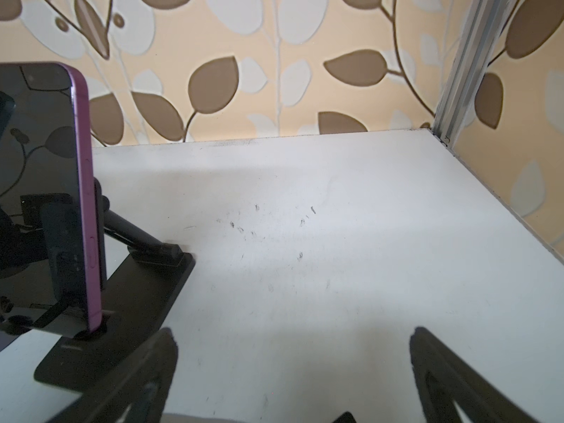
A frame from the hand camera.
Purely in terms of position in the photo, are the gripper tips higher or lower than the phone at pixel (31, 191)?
lower
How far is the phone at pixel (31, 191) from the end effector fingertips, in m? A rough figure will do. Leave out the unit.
0.16
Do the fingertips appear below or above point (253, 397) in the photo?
above
